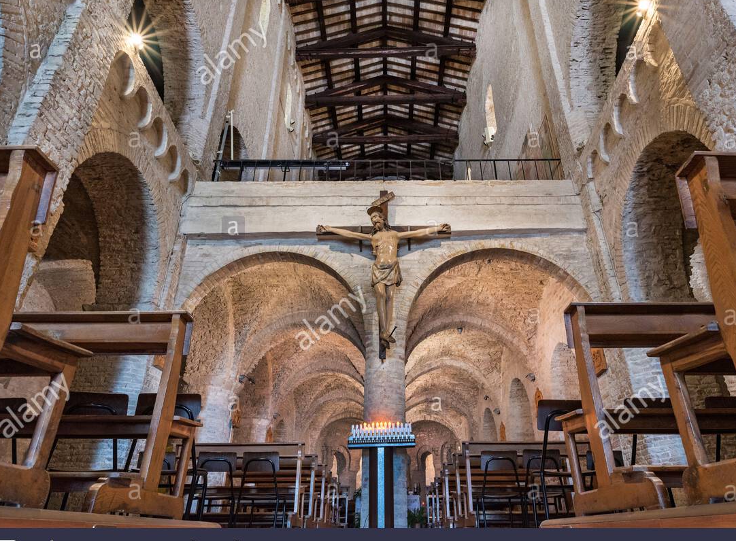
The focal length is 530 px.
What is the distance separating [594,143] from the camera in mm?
8485

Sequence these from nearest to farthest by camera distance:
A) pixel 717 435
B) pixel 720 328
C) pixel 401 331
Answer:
pixel 720 328 < pixel 717 435 < pixel 401 331

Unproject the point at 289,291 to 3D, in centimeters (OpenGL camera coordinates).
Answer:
(-171, -47, -1171)

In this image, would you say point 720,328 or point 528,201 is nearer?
point 720,328

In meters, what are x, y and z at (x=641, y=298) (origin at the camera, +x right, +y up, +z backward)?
(3.91, -0.39, -7.39)

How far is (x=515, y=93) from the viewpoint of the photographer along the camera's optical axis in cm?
1302

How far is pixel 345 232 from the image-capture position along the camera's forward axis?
902 centimetres

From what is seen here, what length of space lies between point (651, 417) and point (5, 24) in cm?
631

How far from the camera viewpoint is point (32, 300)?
10045 millimetres

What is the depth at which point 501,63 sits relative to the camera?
14.3m

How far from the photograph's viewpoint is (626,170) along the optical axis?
7415 mm

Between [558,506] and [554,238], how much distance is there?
4233mm

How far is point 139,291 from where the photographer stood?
838cm

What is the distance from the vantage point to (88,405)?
158 inches

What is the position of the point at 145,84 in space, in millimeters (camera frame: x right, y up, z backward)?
(-3090, 2591, -7470)

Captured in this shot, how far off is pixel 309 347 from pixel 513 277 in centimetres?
604

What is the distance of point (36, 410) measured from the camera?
391 centimetres

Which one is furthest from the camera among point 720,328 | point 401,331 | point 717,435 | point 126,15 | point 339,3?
point 339,3

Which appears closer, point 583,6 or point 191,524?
point 191,524

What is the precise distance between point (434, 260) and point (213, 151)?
4.84 metres

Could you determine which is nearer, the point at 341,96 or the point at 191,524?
the point at 191,524

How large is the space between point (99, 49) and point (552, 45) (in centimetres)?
787
